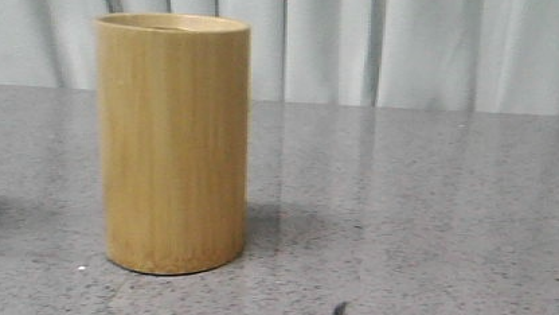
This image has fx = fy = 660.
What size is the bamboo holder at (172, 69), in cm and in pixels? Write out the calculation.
Actual span ≈ 14.9 cm
Edges: (172, 15), (172, 273)
Span in pixels = 273 - 15 = 258 px
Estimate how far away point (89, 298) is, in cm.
33.7
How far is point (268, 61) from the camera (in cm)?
75.8
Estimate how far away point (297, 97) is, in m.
0.771
